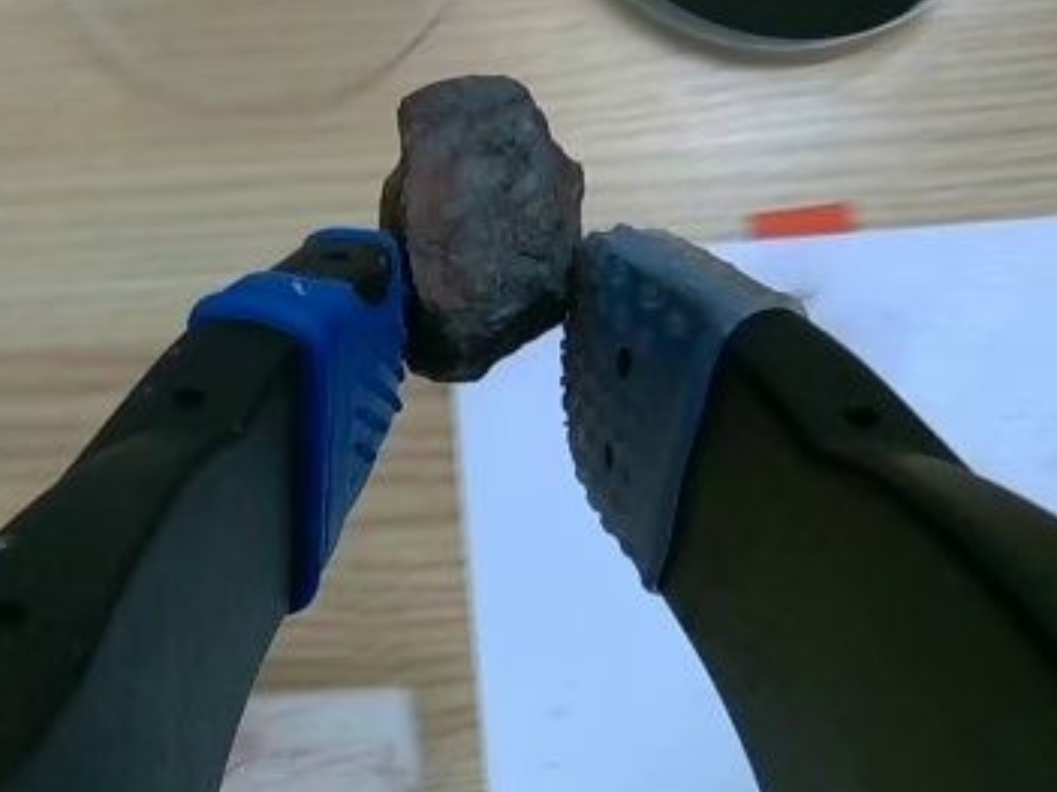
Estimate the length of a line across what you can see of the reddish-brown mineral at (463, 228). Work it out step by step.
Real span ≈ 2.3 cm
Endpoints: (383, 228), (579, 228)
Span in pixels = 579 - 383 = 196 px
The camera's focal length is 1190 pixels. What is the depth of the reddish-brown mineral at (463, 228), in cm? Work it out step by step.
Depth = focal length · real span / span in pixels = 1190 · 2.3 / 196 = 14.0 cm
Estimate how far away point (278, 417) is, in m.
0.110
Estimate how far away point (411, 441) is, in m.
0.221
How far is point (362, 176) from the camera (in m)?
0.231
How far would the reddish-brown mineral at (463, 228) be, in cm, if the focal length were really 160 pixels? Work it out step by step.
Depth = focal length · real span / span in pixels = 160 · 2.3 / 196 = 1.9 cm
